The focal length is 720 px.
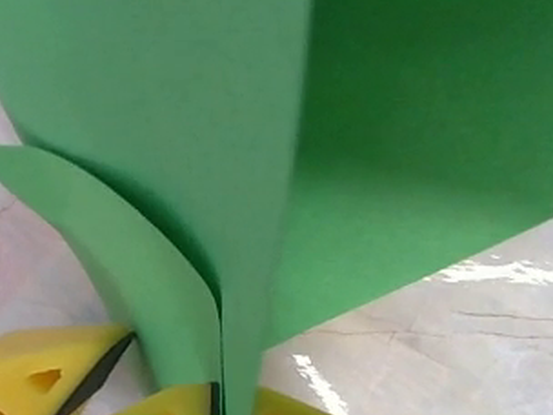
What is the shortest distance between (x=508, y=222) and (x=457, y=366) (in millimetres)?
40

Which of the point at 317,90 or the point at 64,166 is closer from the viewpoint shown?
the point at 317,90

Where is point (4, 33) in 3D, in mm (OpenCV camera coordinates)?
(-46, -29, 115)

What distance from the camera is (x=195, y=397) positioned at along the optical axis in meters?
0.086

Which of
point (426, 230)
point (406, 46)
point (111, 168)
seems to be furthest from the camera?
point (111, 168)

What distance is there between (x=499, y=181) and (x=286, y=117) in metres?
0.028

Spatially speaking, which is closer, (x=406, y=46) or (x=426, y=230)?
(x=406, y=46)

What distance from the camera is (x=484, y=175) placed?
0.297ft

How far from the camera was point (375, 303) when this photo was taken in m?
0.125

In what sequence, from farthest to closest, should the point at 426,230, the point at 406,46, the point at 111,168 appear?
the point at 111,168, the point at 426,230, the point at 406,46

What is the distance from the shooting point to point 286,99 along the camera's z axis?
3.63 inches

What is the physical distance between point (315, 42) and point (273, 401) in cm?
4.3

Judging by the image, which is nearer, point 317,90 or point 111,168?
point 317,90

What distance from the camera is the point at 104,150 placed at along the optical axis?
122 millimetres

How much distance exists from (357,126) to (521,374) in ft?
0.184

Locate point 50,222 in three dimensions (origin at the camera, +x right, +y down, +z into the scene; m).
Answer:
(-0.050, 0.003, 0.154)

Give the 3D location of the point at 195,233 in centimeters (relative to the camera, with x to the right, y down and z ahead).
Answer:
(-1.4, 0.4, 11.9)

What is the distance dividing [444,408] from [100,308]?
0.279ft

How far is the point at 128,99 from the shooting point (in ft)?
0.355

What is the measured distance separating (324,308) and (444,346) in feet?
0.068

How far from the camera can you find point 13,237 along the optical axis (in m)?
0.173

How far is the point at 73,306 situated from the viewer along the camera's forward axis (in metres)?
0.184

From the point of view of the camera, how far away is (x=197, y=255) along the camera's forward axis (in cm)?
12.0
